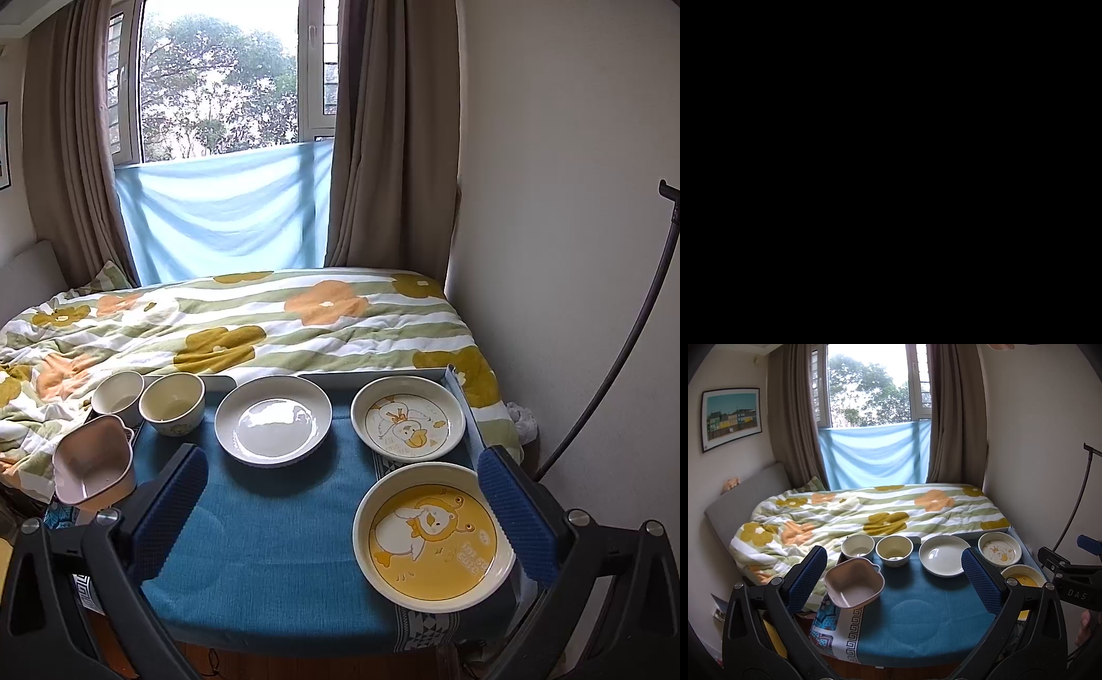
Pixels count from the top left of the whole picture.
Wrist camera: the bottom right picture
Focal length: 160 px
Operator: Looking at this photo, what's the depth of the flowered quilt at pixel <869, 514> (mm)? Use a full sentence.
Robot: The z-distance from the camera to the flowered quilt at pixel <869, 514> is 1066mm.
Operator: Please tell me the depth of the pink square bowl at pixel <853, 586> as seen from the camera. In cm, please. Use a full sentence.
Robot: The range from the camera to the pink square bowl at pixel <853, 586> is 41.1cm.
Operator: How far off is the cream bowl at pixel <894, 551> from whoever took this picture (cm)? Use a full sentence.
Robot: The estimated depth of the cream bowl at pixel <894, 551> from the camera is 51.7cm.
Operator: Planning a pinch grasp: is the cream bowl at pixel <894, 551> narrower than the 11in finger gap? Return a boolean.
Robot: True
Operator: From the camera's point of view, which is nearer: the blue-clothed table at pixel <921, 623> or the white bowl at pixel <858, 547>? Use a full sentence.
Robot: In this photo, of the blue-clothed table at pixel <921, 623> and the white bowl at pixel <858, 547>, the one closer to the camera is the blue-clothed table.
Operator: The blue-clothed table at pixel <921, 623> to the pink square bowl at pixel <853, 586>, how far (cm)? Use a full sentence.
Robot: From the blue-clothed table at pixel <921, 623> to the pink square bowl at pixel <853, 586> it is 21.9cm.
